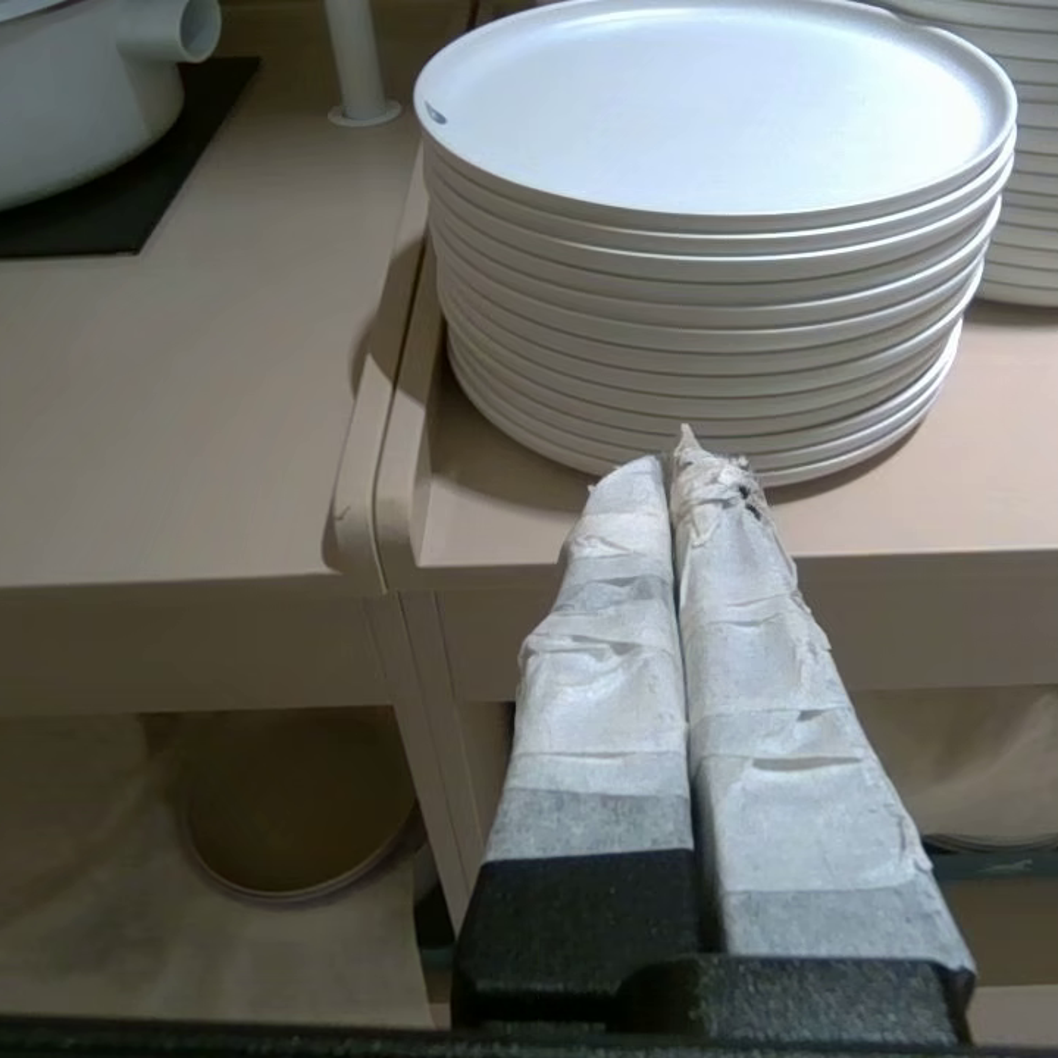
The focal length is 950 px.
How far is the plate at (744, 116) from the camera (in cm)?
36.6
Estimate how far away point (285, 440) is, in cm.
42.4
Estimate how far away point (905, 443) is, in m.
0.41
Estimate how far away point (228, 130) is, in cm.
68.0
